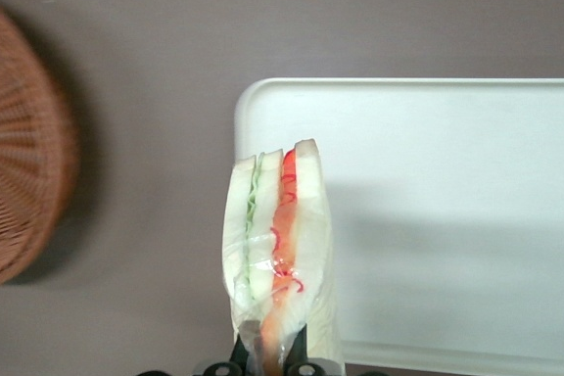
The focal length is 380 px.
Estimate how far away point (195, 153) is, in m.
0.361
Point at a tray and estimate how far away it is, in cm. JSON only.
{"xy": [478, 214], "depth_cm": 33.2}
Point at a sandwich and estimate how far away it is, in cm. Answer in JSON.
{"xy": [276, 244], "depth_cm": 14.8}
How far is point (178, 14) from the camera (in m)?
0.337
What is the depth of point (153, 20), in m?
0.341
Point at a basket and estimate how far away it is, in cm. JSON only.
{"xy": [27, 156], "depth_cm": 37.1}
